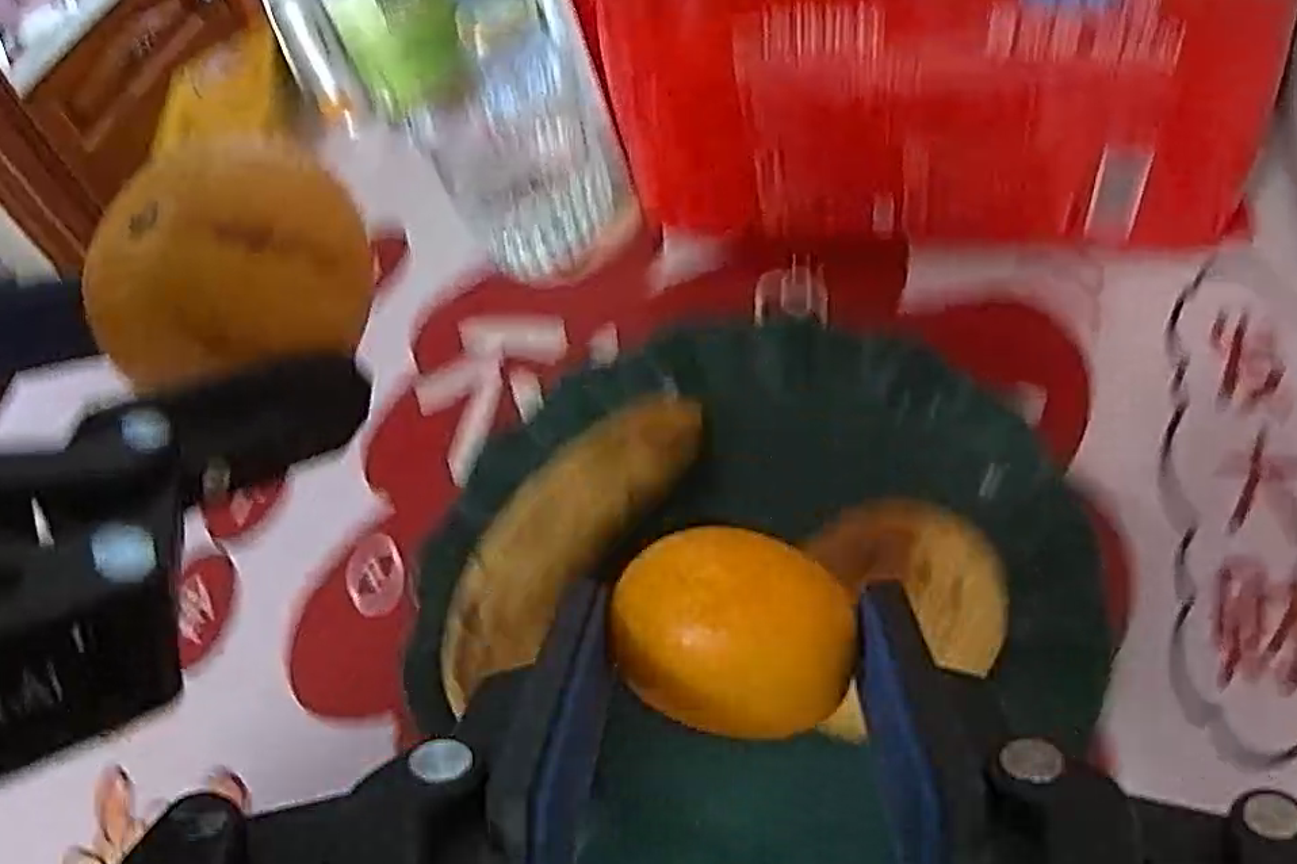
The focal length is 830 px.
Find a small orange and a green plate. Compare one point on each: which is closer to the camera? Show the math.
Small orange: at (731, 631), depth ≈ 10.8 cm
Green plate: at (724, 857), depth ≈ 22.5 cm
Comparison: 10.8 < 22.5
Closer: small orange
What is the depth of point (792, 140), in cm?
30.4
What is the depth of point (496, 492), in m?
0.292
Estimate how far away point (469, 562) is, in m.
0.275
